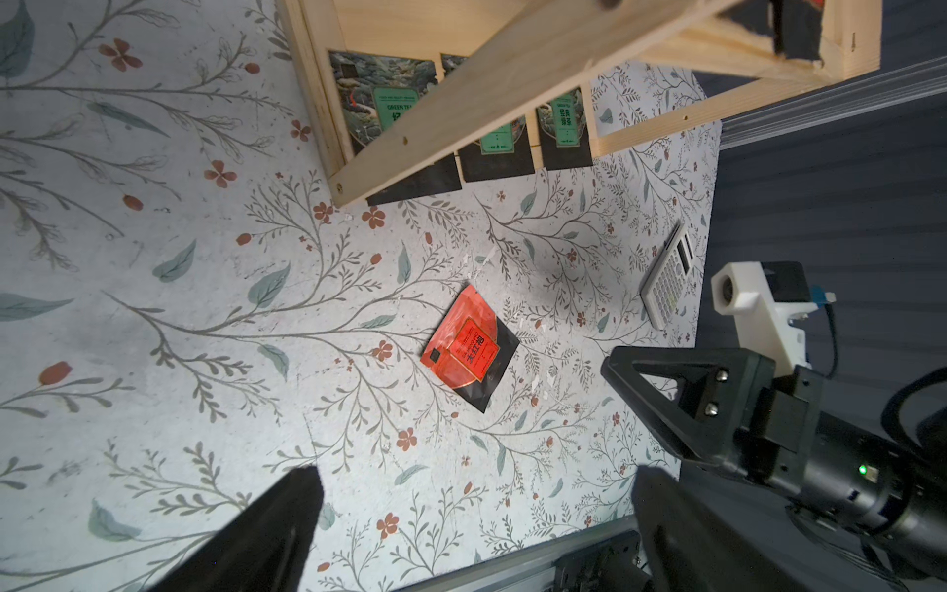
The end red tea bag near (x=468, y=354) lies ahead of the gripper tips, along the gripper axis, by 18.5 cm.
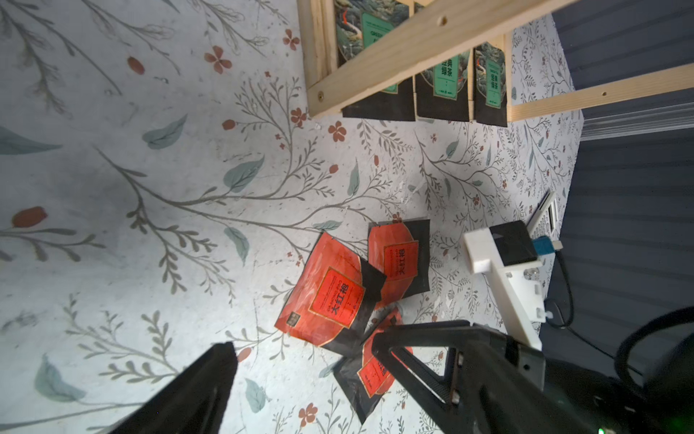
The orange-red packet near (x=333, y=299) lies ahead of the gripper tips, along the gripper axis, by 9.7 cm.
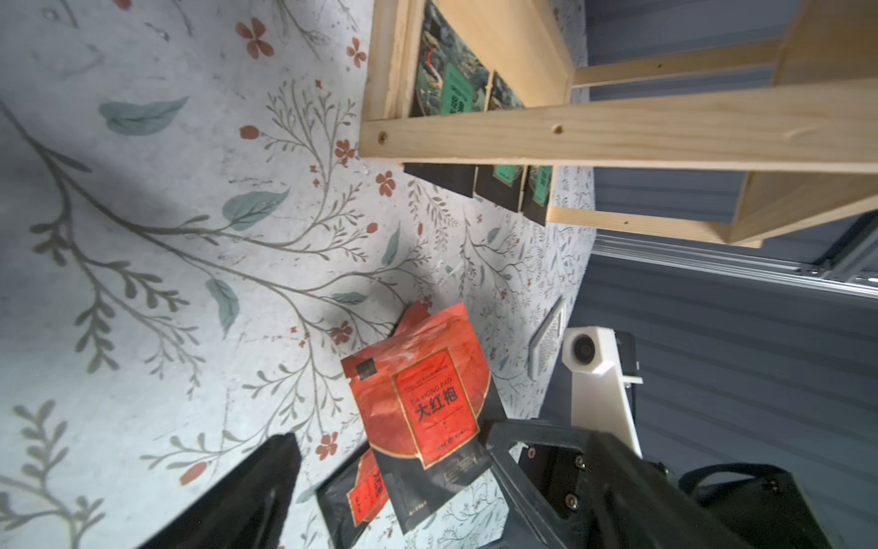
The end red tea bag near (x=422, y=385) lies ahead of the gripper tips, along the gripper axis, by 7.0 cm.
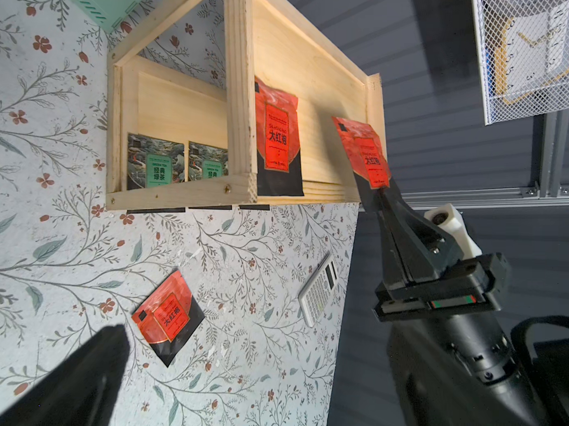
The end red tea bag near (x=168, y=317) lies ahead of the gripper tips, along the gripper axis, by 19.3 cm.
